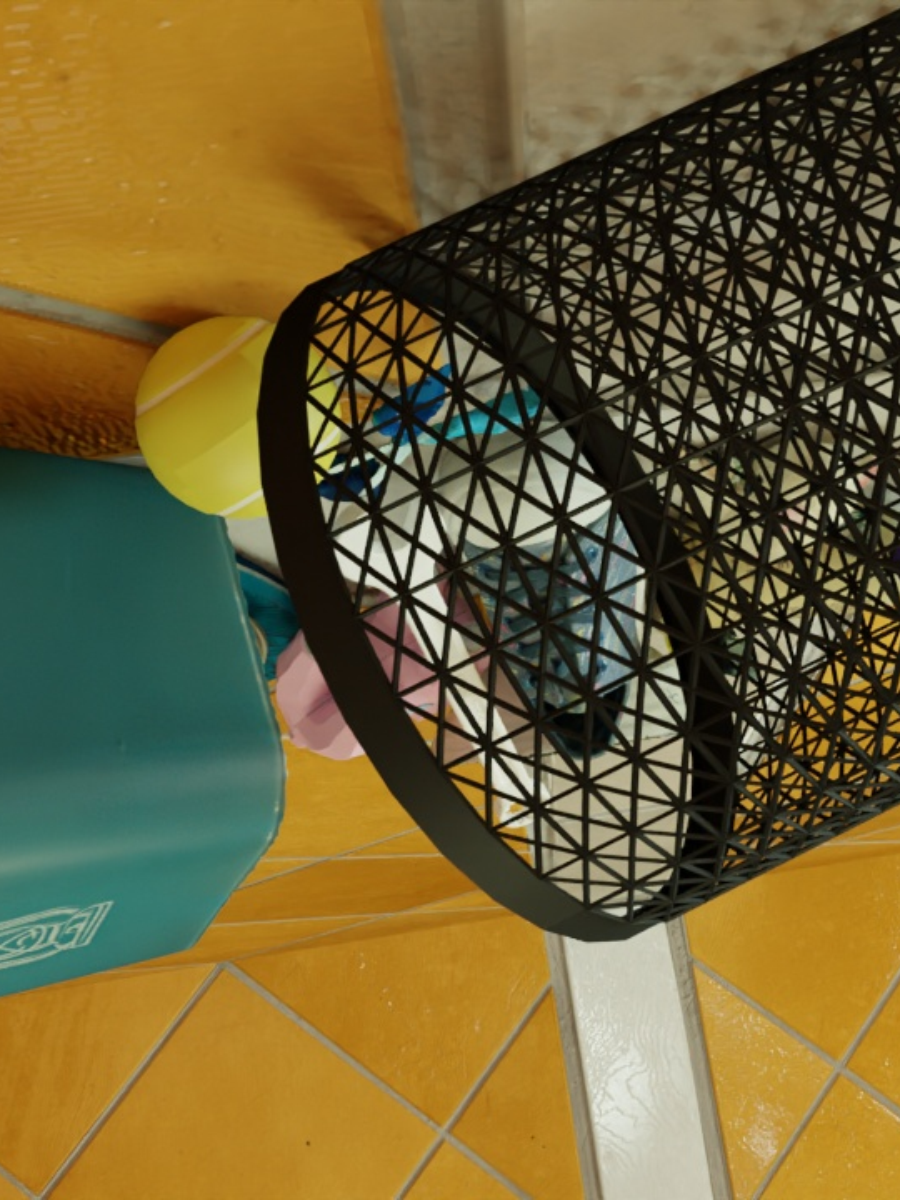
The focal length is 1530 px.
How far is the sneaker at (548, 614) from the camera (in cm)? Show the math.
Edges: (503, 447), (603, 753)
True span parallel to the image plane ≈ 14.7 cm
Span in the image = sqrt((603 - 503)^2 + (753 - 447)^2) = 322 px
Distance from the camera = focal length * true span / span in the image = 1530 * 14.7 / 322 = 69.8 cm
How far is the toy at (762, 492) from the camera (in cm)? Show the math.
Edges: (670, 514), (879, 474)
True span parallel to the image plane ≈ 9.6 cm
Span in the image = sqrt((879 - 670)^2 + (514 - 474)^2) = 213 px
Distance from the camera = focal length * true span / span in the image = 1530 * 9.6 / 213 = 69.0 cm
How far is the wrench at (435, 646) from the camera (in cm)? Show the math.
Edges: (393, 508), (528, 836)
True span parallel to the image plane ≈ 16.4 cm
Span in the image = sqrt((528 - 393)^2 + (836 - 508)^2) = 355 px
Distance from the camera = focal length * true span / span in the image = 1530 * 16.4 / 355 = 70.7 cm
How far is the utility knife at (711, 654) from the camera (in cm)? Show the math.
Edges: (673, 657), (754, 648)
True span parallel to the image plane ≈ 4.4 cm
Span in the image = sqrt((754 - 673)^2 + (657 - 648)^2) = 81 px
Distance from the camera = focal length * true span / span in the image = 1530 * 4.4 / 81 = 83.1 cm
